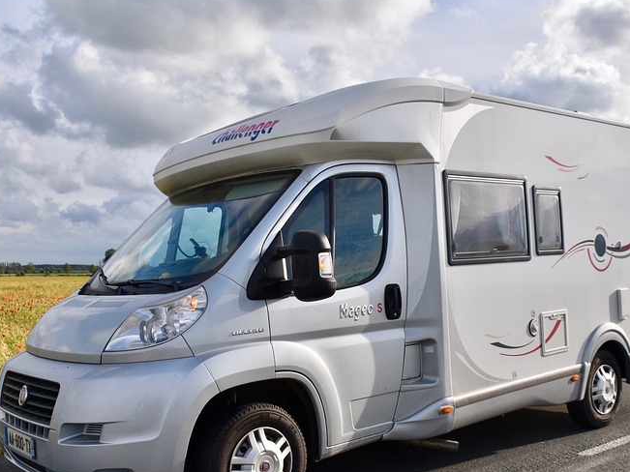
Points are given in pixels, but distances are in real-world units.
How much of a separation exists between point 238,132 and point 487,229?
6.72ft

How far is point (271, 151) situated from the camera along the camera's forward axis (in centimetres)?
473

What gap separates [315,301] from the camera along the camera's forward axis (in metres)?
4.33

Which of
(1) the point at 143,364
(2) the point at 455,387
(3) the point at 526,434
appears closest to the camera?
(1) the point at 143,364

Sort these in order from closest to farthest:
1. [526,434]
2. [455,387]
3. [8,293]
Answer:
1. [455,387]
2. [526,434]
3. [8,293]

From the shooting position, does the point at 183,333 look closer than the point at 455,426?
Yes

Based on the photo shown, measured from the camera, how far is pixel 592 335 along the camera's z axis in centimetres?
614

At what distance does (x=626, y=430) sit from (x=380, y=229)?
3.19 metres

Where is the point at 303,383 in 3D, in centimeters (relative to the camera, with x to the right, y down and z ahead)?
(-7, 92, 425)

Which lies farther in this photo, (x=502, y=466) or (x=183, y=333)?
(x=502, y=466)

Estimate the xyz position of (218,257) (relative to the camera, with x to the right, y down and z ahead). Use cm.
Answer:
(-59, 13, 422)

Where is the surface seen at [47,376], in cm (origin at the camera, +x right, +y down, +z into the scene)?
(-154, 81, 399)

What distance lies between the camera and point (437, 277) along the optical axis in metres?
4.89

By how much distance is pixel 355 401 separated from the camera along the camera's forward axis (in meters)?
4.50

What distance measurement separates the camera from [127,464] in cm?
370

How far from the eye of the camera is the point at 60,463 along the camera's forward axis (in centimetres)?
378

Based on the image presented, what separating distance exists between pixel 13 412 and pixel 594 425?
15.8 ft

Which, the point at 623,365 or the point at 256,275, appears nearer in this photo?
the point at 256,275

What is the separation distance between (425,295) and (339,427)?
113 cm

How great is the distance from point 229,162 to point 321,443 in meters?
2.09

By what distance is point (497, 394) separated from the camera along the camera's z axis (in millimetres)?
5256

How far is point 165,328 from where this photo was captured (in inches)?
153

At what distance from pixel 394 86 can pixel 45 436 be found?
3.17 m
